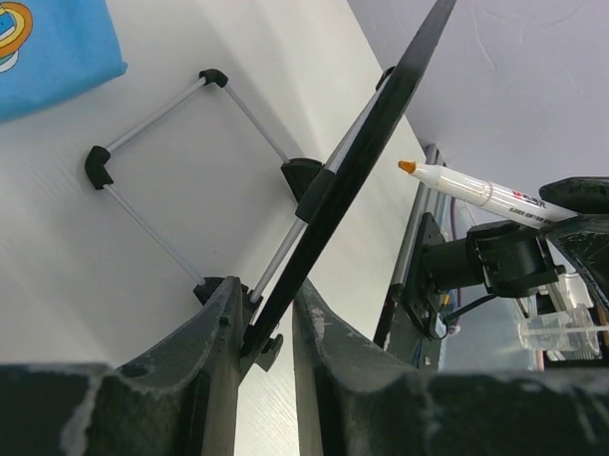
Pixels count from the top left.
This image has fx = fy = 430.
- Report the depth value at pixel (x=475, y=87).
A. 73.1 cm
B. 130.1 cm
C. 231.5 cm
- A
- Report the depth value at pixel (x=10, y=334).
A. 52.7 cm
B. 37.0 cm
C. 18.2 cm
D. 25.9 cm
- C
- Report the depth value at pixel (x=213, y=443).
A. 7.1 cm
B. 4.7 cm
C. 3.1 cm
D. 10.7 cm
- A
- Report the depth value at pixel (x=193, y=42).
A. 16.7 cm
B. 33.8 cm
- B
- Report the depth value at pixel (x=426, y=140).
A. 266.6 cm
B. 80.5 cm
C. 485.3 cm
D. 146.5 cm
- B
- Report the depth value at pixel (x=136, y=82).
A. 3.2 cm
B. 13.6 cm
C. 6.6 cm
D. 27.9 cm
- D
